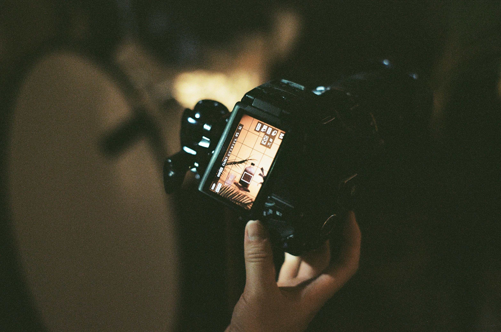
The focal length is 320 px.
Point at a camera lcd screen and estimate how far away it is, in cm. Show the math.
Location: (247, 161)
Endpoints: (229, 199), (264, 123)
Size in the image = √((264 − 229)² + (199 − 123)²) = 84 px
True size ≈ 6.2 cm
Depth = focal length × true size ÷ size in the image = 320 × 6.2 ÷ 84 = 23.6 cm
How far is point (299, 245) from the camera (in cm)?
25.6
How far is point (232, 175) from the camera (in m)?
0.241
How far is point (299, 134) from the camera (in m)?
0.225
